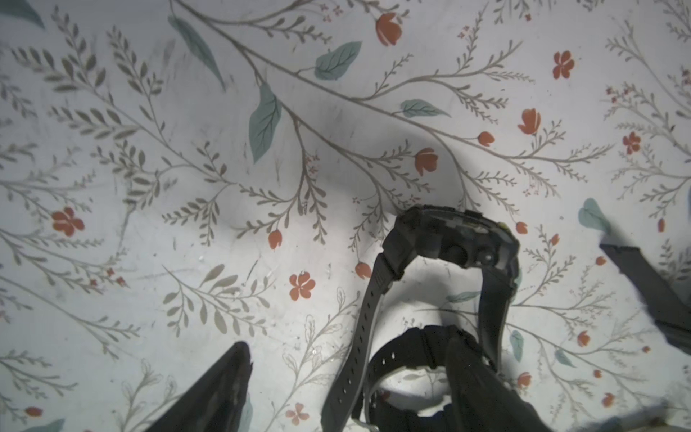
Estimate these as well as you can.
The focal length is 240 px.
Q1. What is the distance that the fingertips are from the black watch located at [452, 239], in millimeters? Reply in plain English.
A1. The gap between the jaw tips and the black watch located at [452, 239] is about 63mm.

